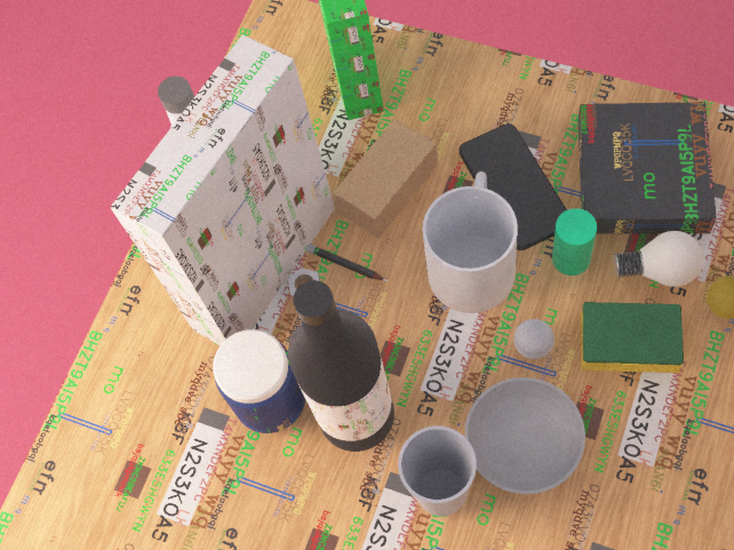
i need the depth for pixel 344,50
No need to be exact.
113 cm
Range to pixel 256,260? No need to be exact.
108 cm
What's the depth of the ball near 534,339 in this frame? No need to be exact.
108 cm
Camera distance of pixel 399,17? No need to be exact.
206 cm
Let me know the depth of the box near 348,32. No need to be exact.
111 cm
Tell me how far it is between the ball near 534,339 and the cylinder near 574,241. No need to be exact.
10 cm
